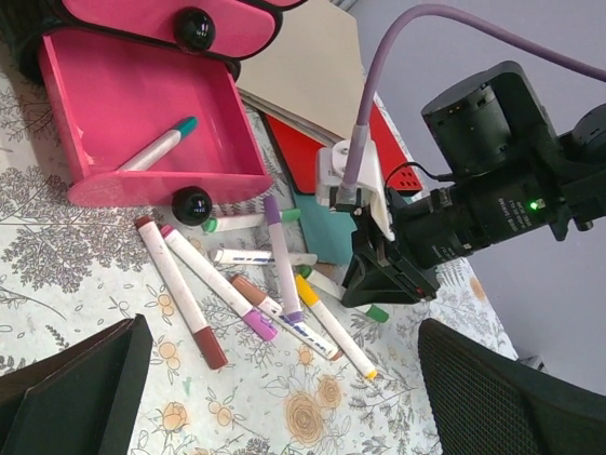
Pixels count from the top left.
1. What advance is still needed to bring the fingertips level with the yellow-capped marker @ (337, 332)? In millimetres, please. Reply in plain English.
Along the gripper's pointing direction, the yellow-capped marker @ (337, 332) lies ahead of the fingertips by 148 millimetres.
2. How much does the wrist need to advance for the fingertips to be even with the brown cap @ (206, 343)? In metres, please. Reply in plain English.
The approach-axis offset between the TCP and the brown cap @ (206, 343) is 0.088 metres.
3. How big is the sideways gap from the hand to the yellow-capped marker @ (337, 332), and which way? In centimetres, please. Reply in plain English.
The off-center distance of the yellow-capped marker @ (337, 332) from the gripper centerline is 4.8 centimetres right.
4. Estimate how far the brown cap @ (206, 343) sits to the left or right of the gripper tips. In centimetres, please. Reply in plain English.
Laterally, the brown cap @ (206, 343) lies away from the gripper tips by 5.5 centimetres left.
